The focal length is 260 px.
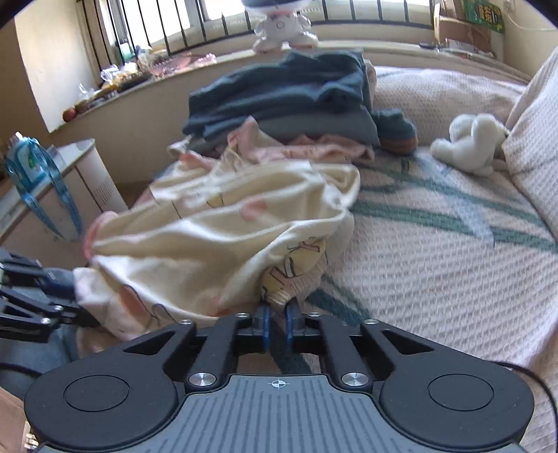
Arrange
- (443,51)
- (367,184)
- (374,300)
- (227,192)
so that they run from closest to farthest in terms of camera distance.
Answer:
(374,300), (227,192), (367,184), (443,51)

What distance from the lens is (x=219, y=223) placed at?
17.7cm

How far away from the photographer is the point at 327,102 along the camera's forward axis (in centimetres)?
28.0

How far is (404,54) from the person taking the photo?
1.660 feet

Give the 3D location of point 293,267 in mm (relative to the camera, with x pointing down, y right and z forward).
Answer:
(15, 8, 150)

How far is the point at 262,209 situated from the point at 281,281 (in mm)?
62

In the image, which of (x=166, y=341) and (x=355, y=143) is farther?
(x=355, y=143)

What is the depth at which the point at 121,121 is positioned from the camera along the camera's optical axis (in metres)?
0.863

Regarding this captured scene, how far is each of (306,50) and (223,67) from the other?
25.7 cm

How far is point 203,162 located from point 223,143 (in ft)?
0.163

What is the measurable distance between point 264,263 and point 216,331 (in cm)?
6.7

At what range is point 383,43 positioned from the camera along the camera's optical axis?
0.680 meters

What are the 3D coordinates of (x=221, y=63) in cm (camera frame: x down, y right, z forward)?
(-54.1, -17.8, 64.5)

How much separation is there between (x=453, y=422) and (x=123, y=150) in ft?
4.201

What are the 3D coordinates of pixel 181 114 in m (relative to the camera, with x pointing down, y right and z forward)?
(-0.455, -0.354, 0.806)

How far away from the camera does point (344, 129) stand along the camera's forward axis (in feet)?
0.953

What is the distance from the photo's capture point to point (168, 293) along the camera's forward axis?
16.0cm

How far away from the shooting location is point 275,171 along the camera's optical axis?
0.712 ft

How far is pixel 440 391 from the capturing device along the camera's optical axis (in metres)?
0.046

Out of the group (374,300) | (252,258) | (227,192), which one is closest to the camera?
(252,258)

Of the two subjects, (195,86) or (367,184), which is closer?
(367,184)

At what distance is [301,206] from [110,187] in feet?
2.164

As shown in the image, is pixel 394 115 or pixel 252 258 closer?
pixel 252 258
